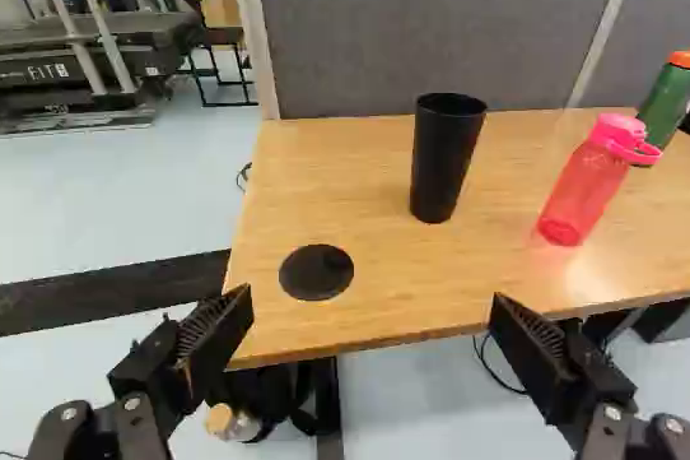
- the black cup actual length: 18 cm
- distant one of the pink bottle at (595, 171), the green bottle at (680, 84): the green bottle
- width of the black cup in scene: 7 cm
